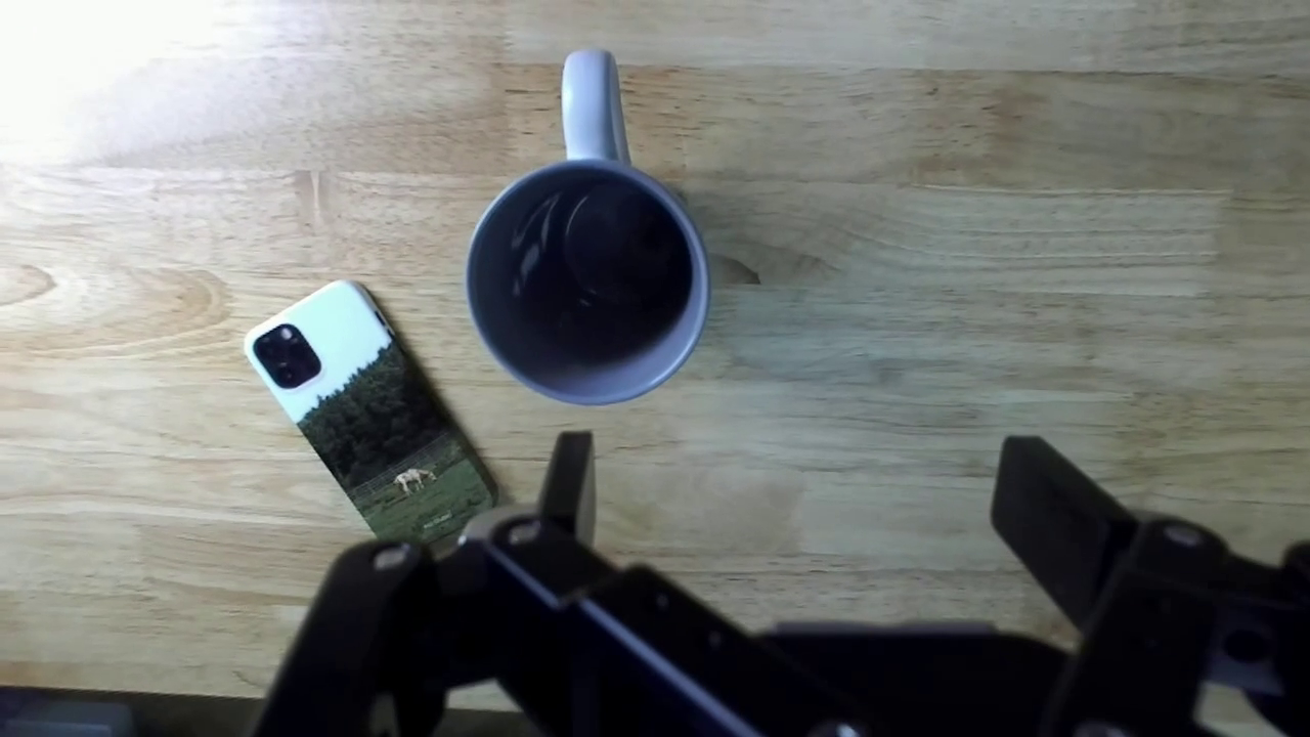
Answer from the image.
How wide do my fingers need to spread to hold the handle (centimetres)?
2.1 centimetres
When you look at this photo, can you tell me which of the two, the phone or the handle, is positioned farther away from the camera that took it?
the phone
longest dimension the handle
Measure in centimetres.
3.8 centimetres
